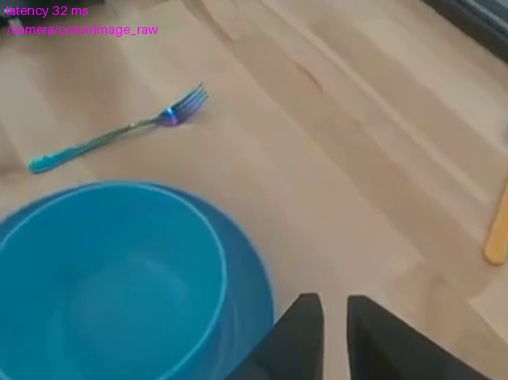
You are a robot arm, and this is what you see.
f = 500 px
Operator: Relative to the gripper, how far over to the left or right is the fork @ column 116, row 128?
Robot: 19.0 cm left.
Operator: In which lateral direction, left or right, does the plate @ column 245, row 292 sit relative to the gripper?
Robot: Left.
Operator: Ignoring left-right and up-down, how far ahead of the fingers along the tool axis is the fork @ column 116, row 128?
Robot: Approx. 38.8 cm.
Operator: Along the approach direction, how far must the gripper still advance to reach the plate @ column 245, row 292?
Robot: Approx. 24.0 cm.
